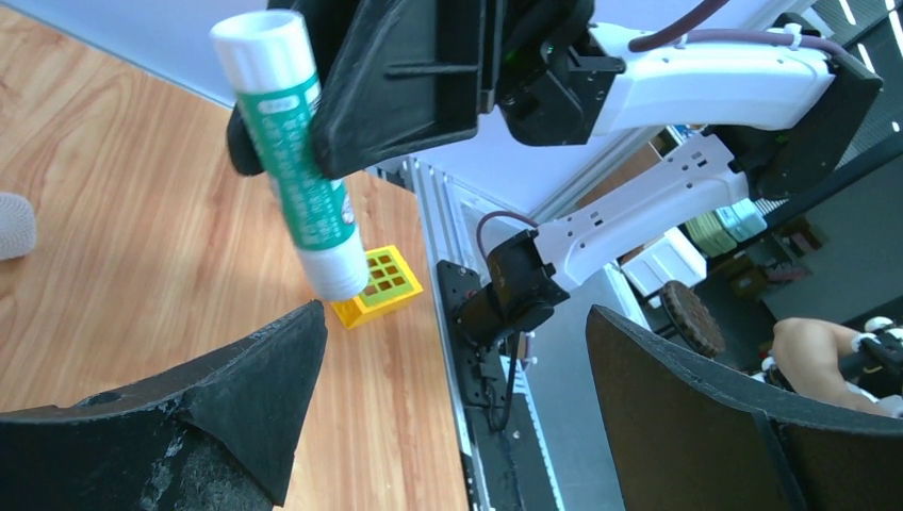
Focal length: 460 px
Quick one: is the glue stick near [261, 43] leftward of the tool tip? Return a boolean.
true

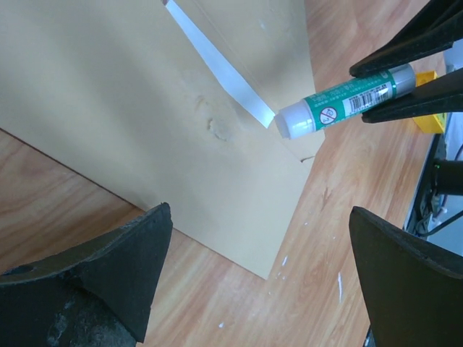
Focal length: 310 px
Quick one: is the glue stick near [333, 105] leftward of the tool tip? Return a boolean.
false

